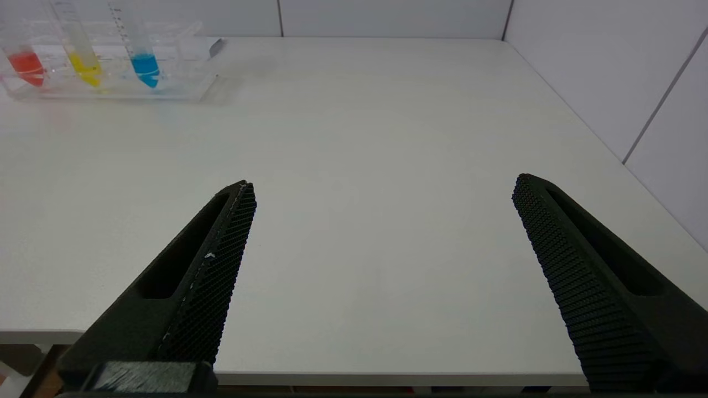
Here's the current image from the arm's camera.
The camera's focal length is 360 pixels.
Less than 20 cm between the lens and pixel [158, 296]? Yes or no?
yes
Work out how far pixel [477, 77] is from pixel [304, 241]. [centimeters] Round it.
42 cm
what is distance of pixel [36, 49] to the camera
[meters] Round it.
0.46 m
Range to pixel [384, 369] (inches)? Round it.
9 in
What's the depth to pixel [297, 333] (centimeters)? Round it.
25 cm
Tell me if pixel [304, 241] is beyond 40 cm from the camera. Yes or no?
no
